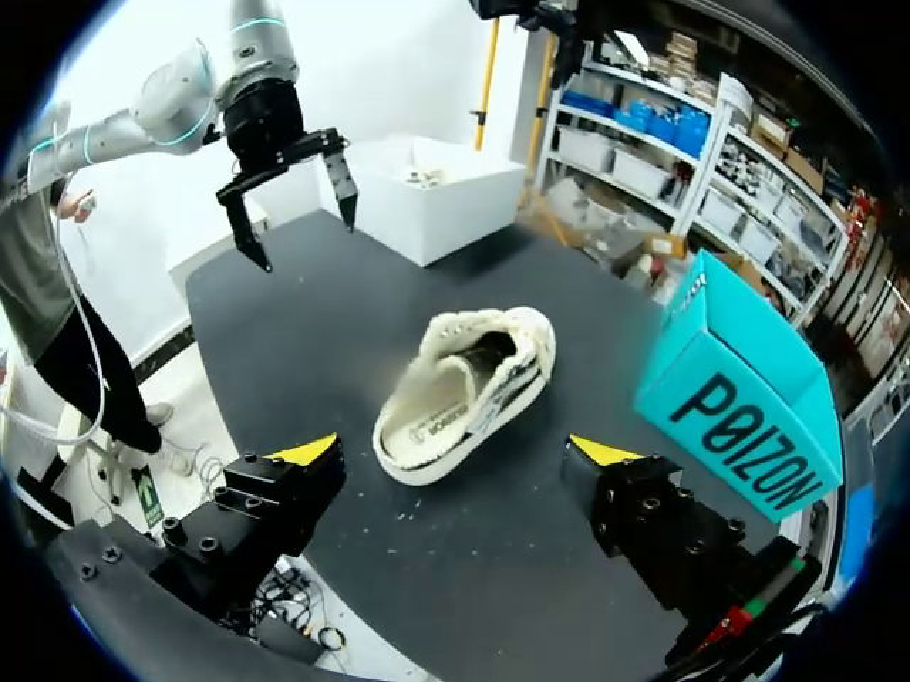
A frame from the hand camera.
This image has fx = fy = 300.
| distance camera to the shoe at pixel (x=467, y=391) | 27.0 cm. |
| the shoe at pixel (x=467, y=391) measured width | 11.5 cm. |
